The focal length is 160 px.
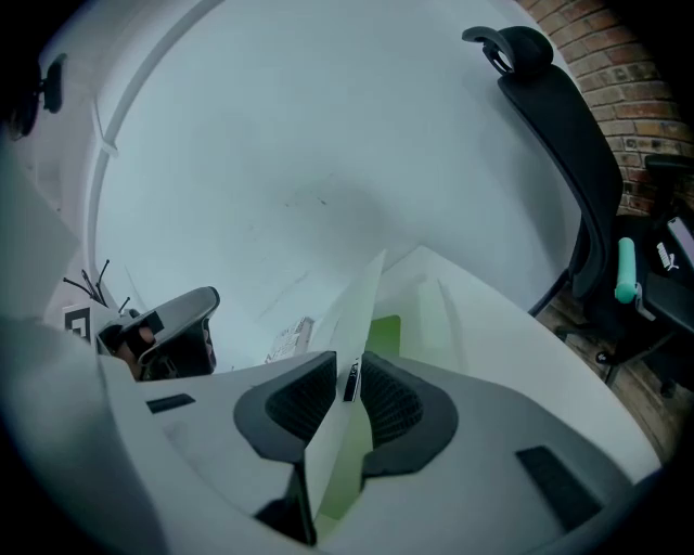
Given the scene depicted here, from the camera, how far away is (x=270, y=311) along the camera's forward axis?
1.669 ft

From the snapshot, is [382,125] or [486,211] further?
[486,211]

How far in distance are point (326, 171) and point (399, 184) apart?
185mm

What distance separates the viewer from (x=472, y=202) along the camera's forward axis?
38.6 cm

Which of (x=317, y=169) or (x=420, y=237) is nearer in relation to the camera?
(x=317, y=169)

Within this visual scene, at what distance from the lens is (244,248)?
0.434m

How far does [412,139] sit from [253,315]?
720 mm

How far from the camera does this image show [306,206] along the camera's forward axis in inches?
15.61

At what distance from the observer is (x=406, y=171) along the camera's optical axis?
1.198 feet

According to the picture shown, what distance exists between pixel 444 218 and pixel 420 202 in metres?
0.085

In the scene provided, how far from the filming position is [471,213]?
15.62 inches

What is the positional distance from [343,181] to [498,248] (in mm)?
535

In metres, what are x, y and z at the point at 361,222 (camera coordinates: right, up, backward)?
(0.035, 0.132, -0.412)

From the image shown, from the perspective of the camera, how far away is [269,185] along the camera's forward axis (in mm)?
374

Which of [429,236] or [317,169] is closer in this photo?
[317,169]

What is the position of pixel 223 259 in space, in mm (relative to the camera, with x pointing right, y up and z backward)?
(-392, 45, -444)

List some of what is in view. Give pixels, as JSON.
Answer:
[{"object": "thin cover sheet", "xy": [364, 304]}]

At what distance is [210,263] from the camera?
448 mm
